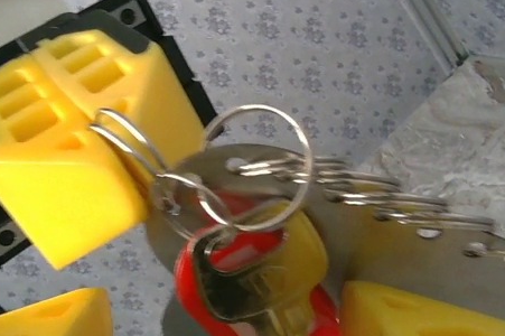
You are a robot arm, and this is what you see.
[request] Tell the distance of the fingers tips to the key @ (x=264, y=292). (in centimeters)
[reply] About 1.2 cm.
